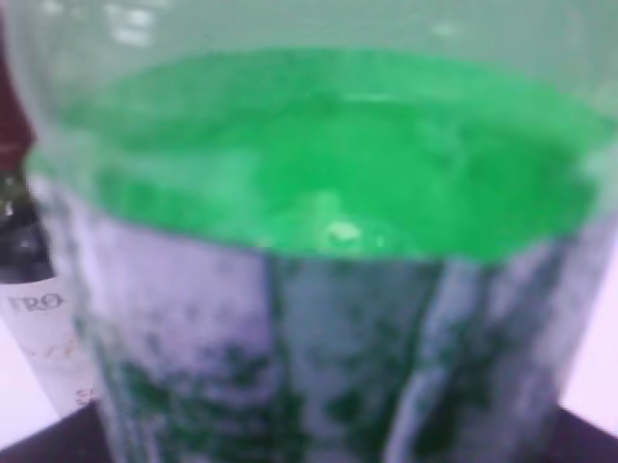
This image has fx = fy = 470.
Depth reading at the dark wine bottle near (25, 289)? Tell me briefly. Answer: It's 0.190 metres away.
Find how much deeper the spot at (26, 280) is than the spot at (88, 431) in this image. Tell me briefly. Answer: Around 0.121 metres, I think.
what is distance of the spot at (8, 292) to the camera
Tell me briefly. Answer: 0.185 metres.
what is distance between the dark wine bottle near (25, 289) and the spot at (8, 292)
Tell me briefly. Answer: They're about 0.006 metres apart.
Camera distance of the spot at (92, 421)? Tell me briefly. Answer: Roughly 0.071 metres from the viewpoint.
